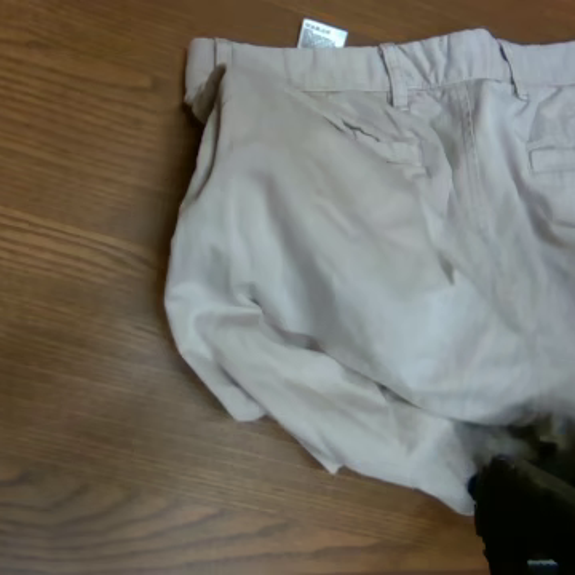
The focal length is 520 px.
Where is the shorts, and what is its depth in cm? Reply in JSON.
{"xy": [352, 301], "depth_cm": 31.4}
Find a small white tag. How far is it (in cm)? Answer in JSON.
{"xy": [320, 37], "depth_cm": 40.9}
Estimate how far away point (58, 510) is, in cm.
33.6
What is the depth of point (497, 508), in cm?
9.0
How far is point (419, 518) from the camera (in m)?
0.382
